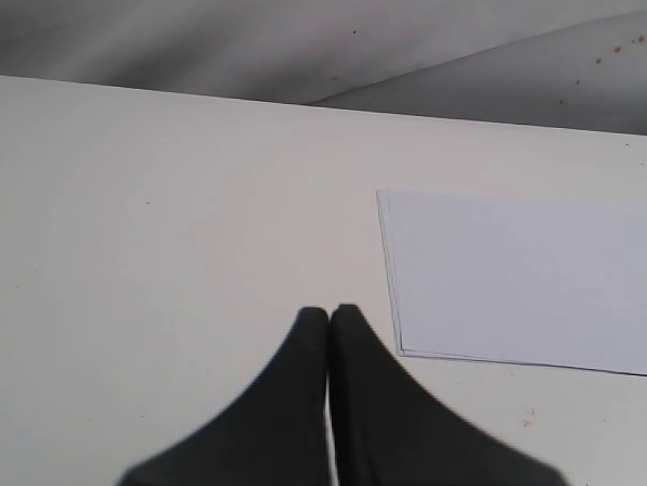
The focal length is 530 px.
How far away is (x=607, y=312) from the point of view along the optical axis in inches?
15.85

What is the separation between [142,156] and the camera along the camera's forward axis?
50.9cm

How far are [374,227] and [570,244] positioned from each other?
17.1 centimetres

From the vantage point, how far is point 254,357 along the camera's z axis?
338 mm

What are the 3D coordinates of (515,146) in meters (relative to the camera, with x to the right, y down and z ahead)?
(0.219, -0.110, 0.609)

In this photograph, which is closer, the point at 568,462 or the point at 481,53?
the point at 568,462

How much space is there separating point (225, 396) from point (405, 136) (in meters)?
0.390

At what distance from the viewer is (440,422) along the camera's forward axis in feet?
0.235

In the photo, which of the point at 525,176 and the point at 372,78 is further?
the point at 372,78

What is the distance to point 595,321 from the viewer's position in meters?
0.394

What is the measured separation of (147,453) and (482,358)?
8.38 inches

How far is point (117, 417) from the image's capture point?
0.298 m

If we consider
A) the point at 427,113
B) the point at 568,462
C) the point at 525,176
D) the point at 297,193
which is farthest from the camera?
the point at 427,113

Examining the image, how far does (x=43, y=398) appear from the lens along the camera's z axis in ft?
0.990

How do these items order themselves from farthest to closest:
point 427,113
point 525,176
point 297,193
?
point 427,113
point 525,176
point 297,193

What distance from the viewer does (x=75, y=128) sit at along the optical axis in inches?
21.14

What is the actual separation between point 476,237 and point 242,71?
419mm

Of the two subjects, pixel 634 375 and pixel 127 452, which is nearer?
pixel 127 452

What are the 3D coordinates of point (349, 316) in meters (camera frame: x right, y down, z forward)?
(0.005, 0.015, 0.110)

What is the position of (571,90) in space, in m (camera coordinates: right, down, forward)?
(0.341, -0.210, 0.732)

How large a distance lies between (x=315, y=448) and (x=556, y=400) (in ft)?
1.052

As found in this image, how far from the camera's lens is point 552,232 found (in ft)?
1.567

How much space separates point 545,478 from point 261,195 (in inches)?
17.12
